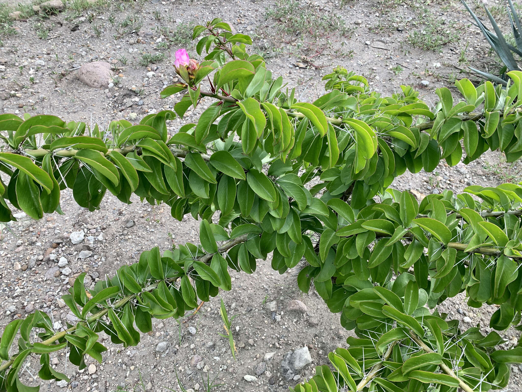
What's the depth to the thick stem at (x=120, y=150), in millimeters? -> About 654 mm.
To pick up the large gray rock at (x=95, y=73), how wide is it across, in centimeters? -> Probably around 17.0 cm.
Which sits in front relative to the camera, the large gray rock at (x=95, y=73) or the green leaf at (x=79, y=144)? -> I'd say the green leaf.
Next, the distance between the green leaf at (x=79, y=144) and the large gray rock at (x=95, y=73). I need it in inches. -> Around 68.7 in.
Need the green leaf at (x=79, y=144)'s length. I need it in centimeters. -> Around 7.7 cm, longest side.
